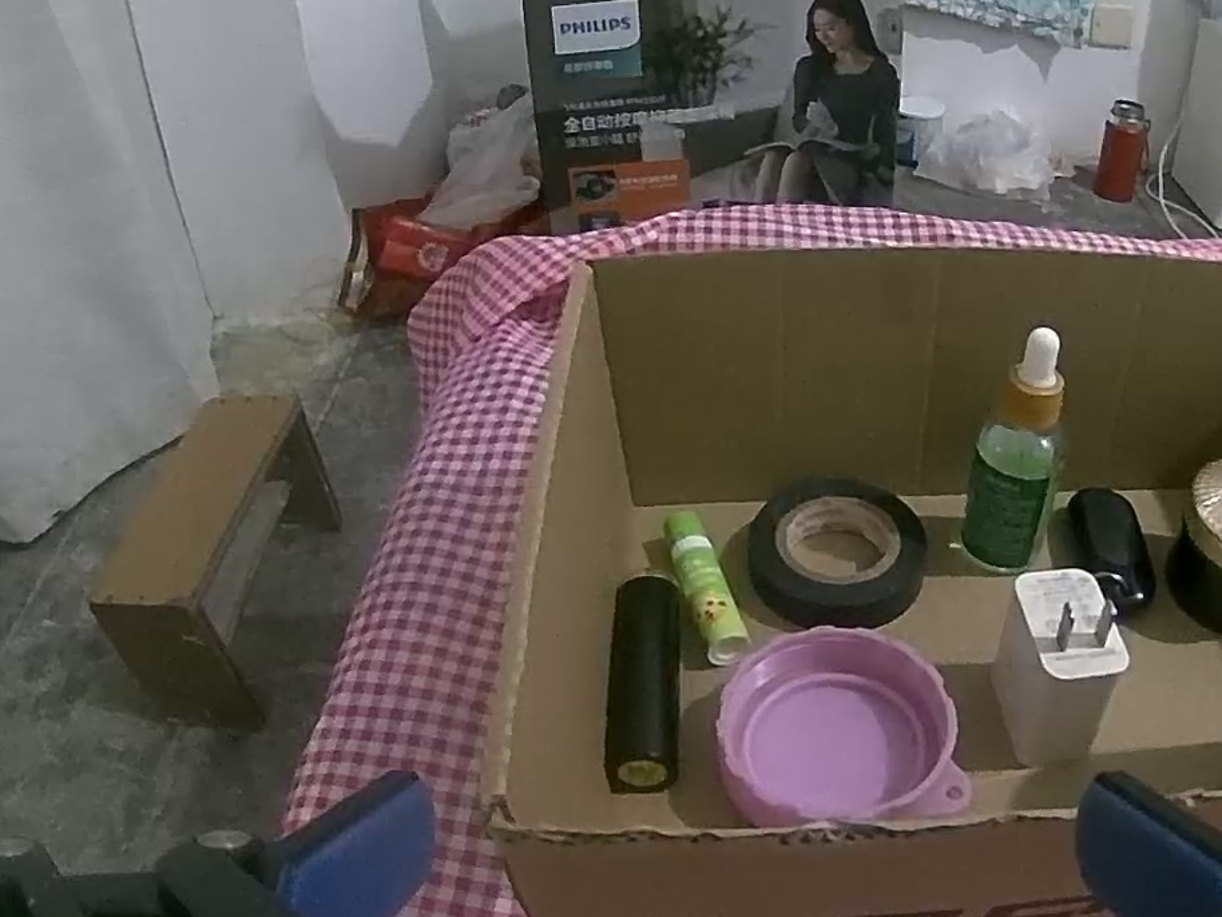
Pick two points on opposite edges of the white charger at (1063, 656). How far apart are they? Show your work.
Physical size ~ 6.4 cm
Edges: (1038, 765), (1083, 571)
Size in pixels = sqrt((1083 - 1038)**2 + (765 - 571)**2) = 199 px
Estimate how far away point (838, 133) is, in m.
1.153
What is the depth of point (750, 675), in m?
0.318
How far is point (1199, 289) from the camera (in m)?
0.344
